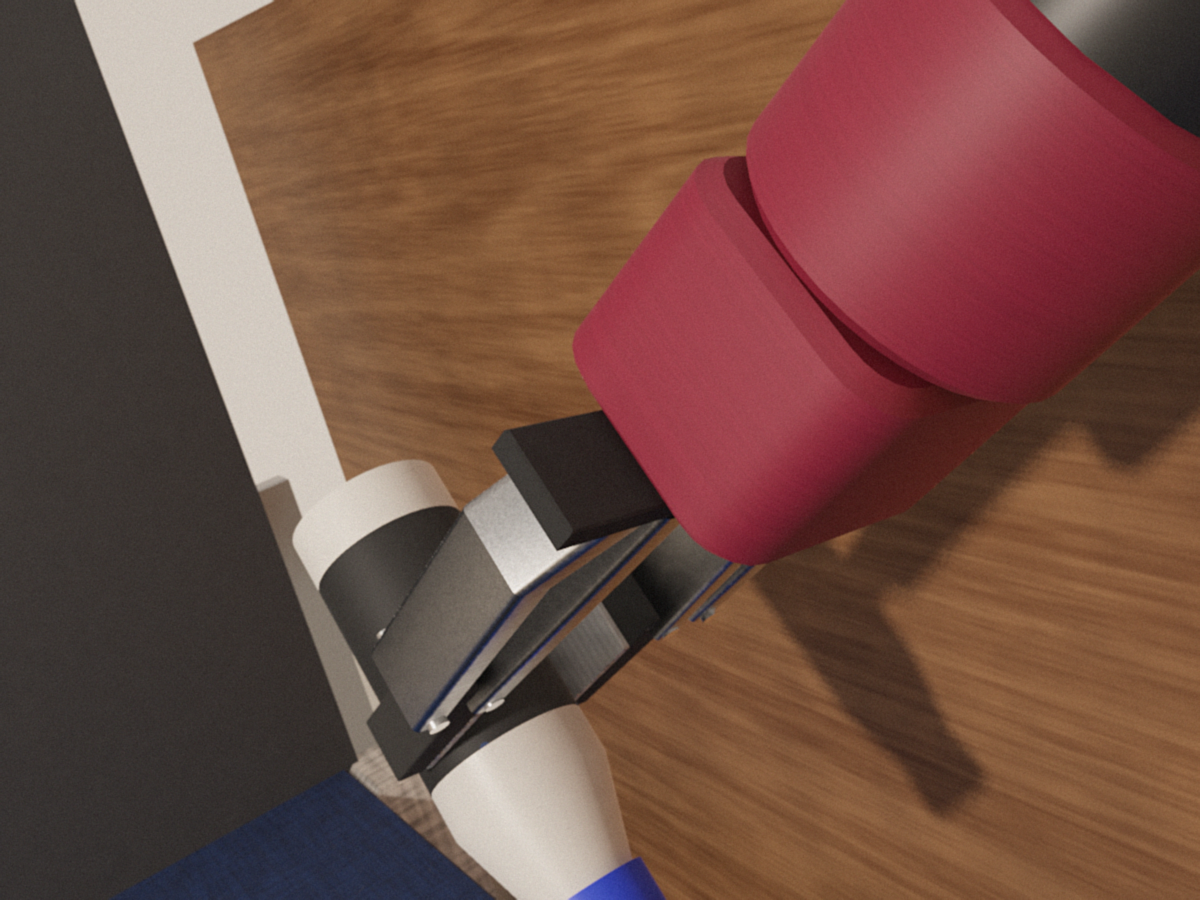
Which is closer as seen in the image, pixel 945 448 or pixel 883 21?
pixel 883 21

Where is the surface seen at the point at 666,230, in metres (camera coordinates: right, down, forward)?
(0.011, -0.036, 0.213)

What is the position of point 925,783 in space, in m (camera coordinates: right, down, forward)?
(0.118, 0.121, 0.472)

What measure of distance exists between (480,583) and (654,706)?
1.361ft

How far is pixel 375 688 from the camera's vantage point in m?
0.322

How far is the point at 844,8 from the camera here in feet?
0.645

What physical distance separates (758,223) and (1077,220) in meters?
0.049

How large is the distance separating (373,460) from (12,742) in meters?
0.273

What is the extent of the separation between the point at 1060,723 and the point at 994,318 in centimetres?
25.2

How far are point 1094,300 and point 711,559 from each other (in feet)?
0.416

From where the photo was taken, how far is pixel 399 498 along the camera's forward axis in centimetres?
32.7

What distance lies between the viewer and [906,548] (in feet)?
1.408

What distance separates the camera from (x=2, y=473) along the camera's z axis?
0.760m

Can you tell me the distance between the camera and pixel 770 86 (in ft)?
1.302

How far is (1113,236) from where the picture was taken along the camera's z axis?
176 millimetres

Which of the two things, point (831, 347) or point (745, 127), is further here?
point (745, 127)

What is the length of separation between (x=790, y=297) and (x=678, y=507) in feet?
0.139

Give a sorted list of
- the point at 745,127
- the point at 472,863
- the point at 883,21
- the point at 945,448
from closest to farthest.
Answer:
the point at 883,21 → the point at 945,448 → the point at 745,127 → the point at 472,863

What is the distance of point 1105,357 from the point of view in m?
0.334

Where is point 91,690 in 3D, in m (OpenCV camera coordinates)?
(-0.315, 0.149, 0.802)

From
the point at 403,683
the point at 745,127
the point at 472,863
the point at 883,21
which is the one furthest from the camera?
the point at 472,863

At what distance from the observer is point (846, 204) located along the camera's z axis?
0.188m

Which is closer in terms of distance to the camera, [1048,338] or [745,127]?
[1048,338]
